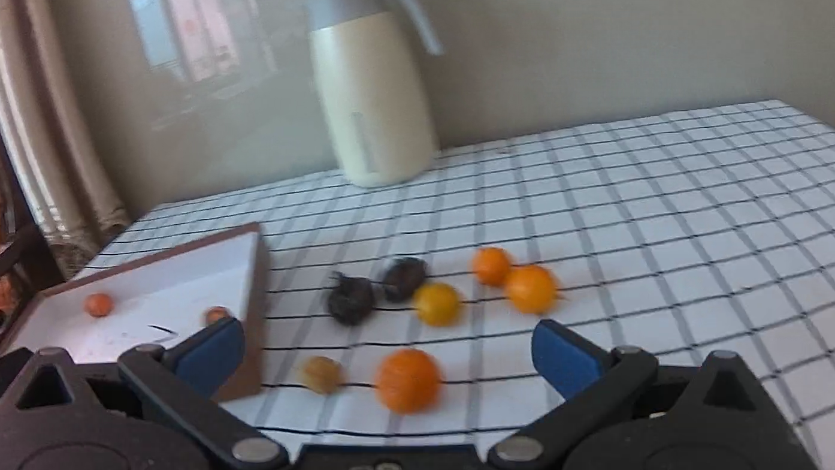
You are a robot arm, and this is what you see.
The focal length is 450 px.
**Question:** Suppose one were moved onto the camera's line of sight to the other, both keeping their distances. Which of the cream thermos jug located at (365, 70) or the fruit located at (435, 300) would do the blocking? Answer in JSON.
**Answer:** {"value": "the fruit"}

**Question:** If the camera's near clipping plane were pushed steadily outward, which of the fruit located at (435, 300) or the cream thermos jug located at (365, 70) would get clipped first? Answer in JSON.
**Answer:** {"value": "the fruit"}

